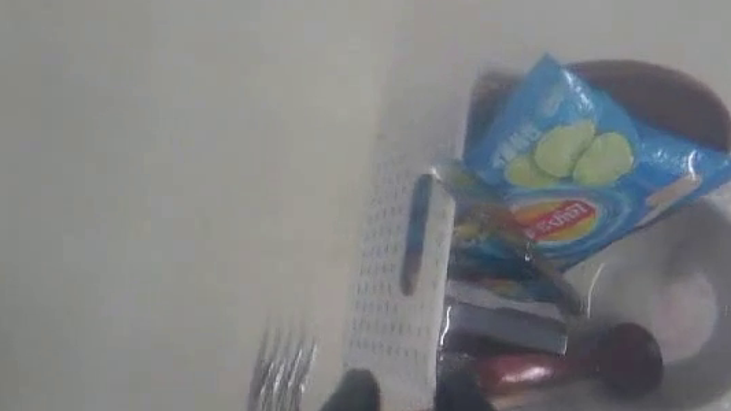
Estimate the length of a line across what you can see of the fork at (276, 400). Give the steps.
True size ~ 2.5 cm
Opposite edges: (250, 395), (300, 406)
Size in the image = sqrt((300 - 250)**2 + (406 - 395)**2) = 51 px
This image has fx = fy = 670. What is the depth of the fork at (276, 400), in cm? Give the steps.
Distance = focal length * true size / size in the image = 670 * 2.5 / 51 = 32.8 cm
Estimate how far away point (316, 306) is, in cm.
33.4
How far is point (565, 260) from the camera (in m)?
0.362
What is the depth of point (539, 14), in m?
0.450
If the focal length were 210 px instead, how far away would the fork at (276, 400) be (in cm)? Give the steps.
Distance = focal length * true size / size in the image = 210 * 2.5 / 51 = 10.3 cm
